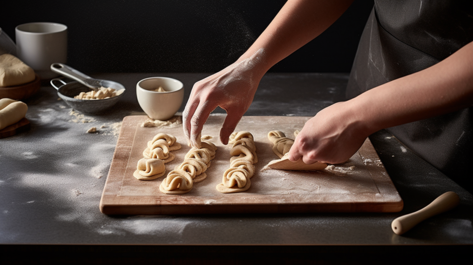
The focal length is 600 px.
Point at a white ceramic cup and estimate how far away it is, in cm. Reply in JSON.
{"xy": [42, 46], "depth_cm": 126.9}
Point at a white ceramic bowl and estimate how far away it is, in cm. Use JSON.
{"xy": [160, 99], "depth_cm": 111.0}
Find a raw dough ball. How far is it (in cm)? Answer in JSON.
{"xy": [149, 169], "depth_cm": 92.8}
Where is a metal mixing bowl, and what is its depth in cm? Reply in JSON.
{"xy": [85, 104], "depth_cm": 115.1}
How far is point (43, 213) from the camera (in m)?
0.87
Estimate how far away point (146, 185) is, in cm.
91.5
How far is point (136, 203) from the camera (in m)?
0.87
